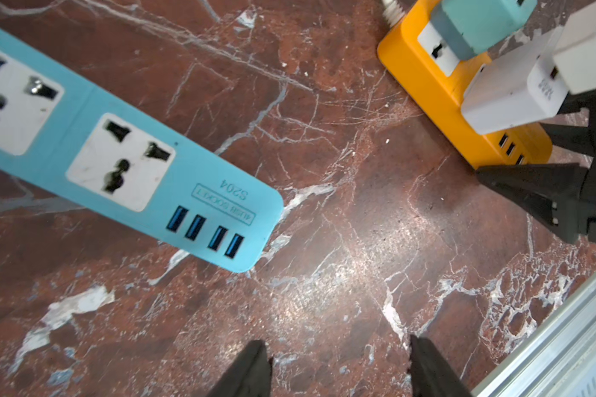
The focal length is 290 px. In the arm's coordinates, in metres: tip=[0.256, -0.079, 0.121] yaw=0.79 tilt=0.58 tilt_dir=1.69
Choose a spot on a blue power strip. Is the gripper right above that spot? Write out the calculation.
Blue power strip: at (78, 123)
Spot straight below the gripper: (278, 266)
Error right in the picture: about -0.096 m
Error up in the picture: about 0.080 m
Picture right, in the arm's axes = (cos(yaw), sin(yaw)) = (cos(0.79), sin(0.79)) = (0.704, 0.710)
Picture up, in the arm's axes = (-sin(yaw), cos(yaw)) = (-0.710, 0.704)
Move = error right * picture right + error up * picture up = -0.096 * (0.704, 0.710) + 0.080 * (-0.710, 0.704) = (-0.124, -0.012) m
Goal = tip + move = (0.256, -0.079) + (-0.124, -0.012) = (0.132, -0.091) m
Distance to move = sqrt((-0.124)^2 + (-0.012)^2) = 0.125 m
Lined up (within 0.02 m)? 0.125 >= 0.02, so no
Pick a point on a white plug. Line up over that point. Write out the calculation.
White plug: at (504, 100)
Spot straight below the gripper: (278, 266)
Error right in the picture: about 0.122 m
Error up in the picture: about 0.100 m
Picture right, in the arm's axes = (cos(yaw), sin(yaw)) = (cos(0.79), sin(0.79)) = (0.704, 0.710)
Picture up, in the arm's axes = (-sin(yaw), cos(yaw)) = (-0.710, 0.704)
Move = error right * picture right + error up * picture up = 0.122 * (0.704, 0.710) + 0.100 * (-0.710, 0.704) = (0.015, 0.157) m
Goal = tip + move = (0.256, -0.079) + (0.015, 0.157) = (0.271, 0.078) m
Distance to move = sqrt(0.015^2 + 0.157^2) = 0.158 m
Lined up to begin with (within 0.02 m)? 0.158 >= 0.02, so no
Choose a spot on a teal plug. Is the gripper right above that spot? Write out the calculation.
Teal plug: at (482, 2)
Spot straight below the gripper: (278, 266)
Error right in the picture: about 0.103 m
Error up in the picture: about 0.150 m
Picture right, in the arm's axes = (cos(yaw), sin(yaw)) = (cos(0.79), sin(0.79)) = (0.704, 0.710)
Picture up, in the arm's axes = (-sin(yaw), cos(yaw)) = (-0.710, 0.704)
Move = error right * picture right + error up * picture up = 0.103 * (0.704, 0.710) + 0.150 * (-0.710, 0.704) = (-0.034, 0.179) m
Goal = tip + move = (0.256, -0.079) + (-0.034, 0.179) = (0.222, 0.100) m
Distance to move = sqrt((-0.034)^2 + 0.179^2) = 0.182 m
Lined up (within 0.02 m)? 0.182 >= 0.02, so no
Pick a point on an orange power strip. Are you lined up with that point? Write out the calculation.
Orange power strip: at (419, 66)
Spot straight below the gripper: (278, 266)
Error right in the picture: about 0.091 m
Error up in the picture: about 0.128 m
Picture right, in the arm's axes = (cos(yaw), sin(yaw)) = (cos(0.79), sin(0.79)) = (0.704, 0.710)
Picture up, in the arm's axes = (-sin(yaw), cos(yaw)) = (-0.710, 0.704)
Move = error right * picture right + error up * picture up = 0.091 * (0.704, 0.710) + 0.128 * (-0.710, 0.704) = (-0.027, 0.155) m
Goal = tip + move = (0.256, -0.079) + (-0.027, 0.155) = (0.229, 0.076) m
Distance to move = sqrt((-0.027)^2 + 0.155^2) = 0.157 m
Lined up (within 0.02 m)? 0.157 >= 0.02, so no
